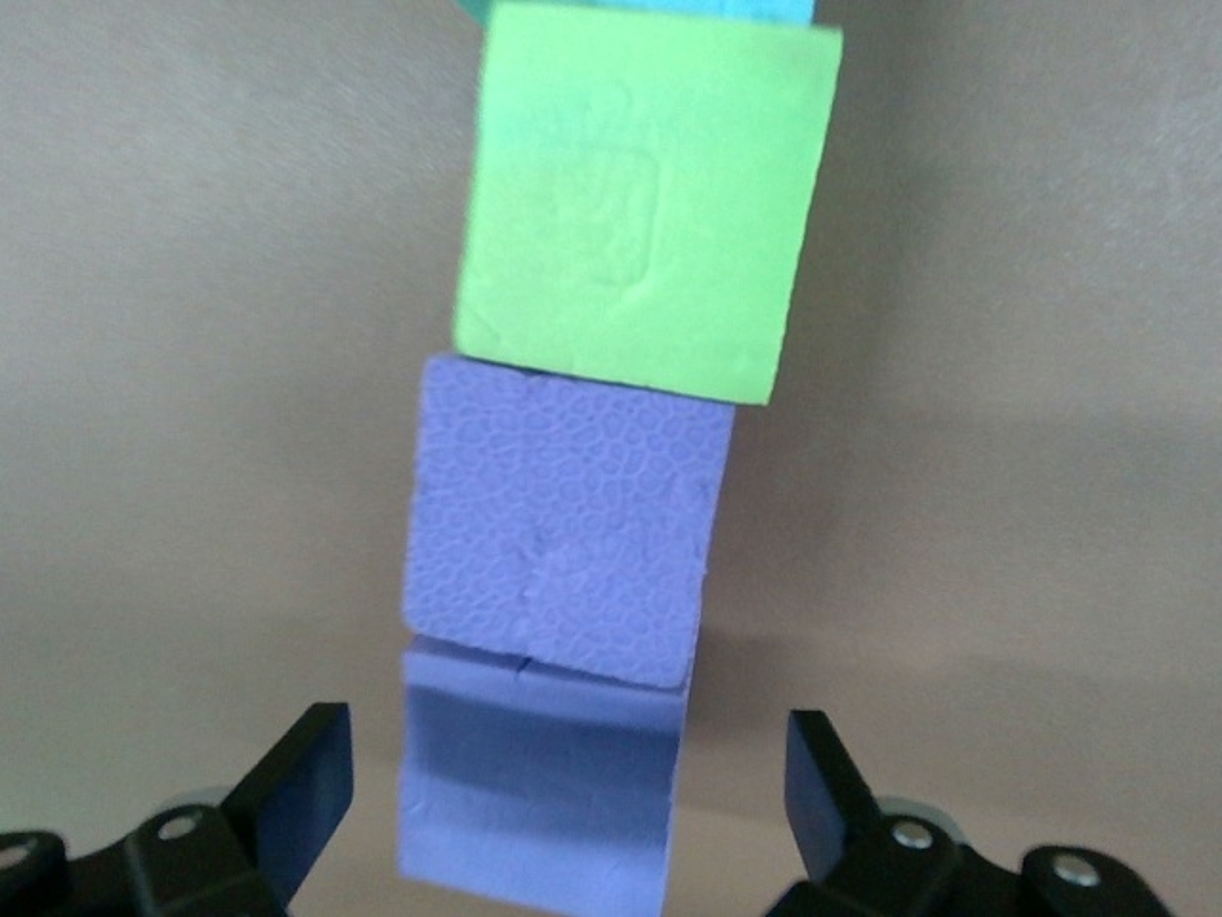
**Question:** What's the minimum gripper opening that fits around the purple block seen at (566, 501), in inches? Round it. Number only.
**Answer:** 2

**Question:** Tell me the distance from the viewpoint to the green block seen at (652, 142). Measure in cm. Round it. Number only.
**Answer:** 12

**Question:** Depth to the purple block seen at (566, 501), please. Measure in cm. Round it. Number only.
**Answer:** 14

